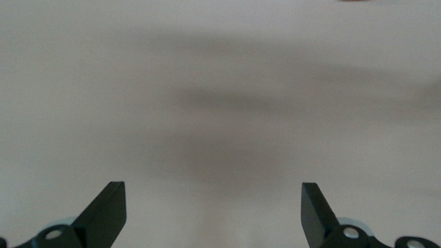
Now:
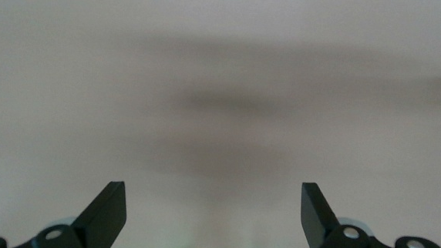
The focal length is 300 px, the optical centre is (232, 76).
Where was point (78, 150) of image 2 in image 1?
[77, 157]
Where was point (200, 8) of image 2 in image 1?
[193, 19]
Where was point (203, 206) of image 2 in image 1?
[200, 211]
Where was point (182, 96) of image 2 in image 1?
[178, 104]
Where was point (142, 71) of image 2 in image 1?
[138, 80]
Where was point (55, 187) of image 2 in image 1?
[56, 193]
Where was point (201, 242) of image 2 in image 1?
[199, 245]
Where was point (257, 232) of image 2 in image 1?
[253, 235]
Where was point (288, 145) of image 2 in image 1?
[282, 150]
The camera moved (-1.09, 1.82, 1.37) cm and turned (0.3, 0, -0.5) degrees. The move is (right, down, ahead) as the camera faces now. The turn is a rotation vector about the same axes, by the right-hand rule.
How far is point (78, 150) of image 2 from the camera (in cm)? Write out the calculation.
Same point in image 1: (77, 157)
Lens distortion: small
With the camera's turn undone = (77, 157) rotated by (-0.3, 0, 0.5) degrees = (76, 157)
Shift in y = 157 − 150 = 7 px, too small to triangulate
Estimated depth ≈ 58.4 cm
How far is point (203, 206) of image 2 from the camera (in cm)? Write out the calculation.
Same point in image 1: (200, 211)
Lens distortion: small
With the camera's turn undone = (200, 211) rotated by (-0.3, 0, 0.5) degrees = (199, 213)
Shift in y = 213 − 206 = 7 px, too small to triangulate
Estimated depth ≈ 61.7 cm
